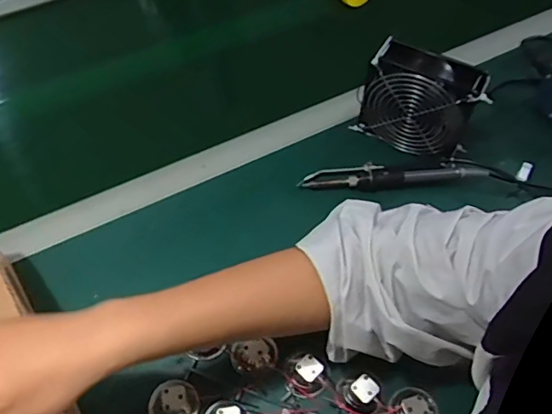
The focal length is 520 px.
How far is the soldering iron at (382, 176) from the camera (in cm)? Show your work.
Edges: (304, 177), (488, 176)
Physical span across the line of sight: about 21.4 cm
Span in the image = sqrt((488 - 304)^2 + (177 - 176)^2) = 184 px
Distance from the camera = focal length * physical span / span in the image = 520 * 21.4 / 184 = 60.5 cm
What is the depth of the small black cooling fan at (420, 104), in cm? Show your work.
Edges: (371, 60), (491, 103)
Physical span across the line of sight: about 14.6 cm
Span in the image = sqrt((491 - 371)^2 + (103 - 60)^2) = 127 px
Distance from the camera = focal length * physical span / span in the image = 520 * 14.6 / 127 = 59.8 cm
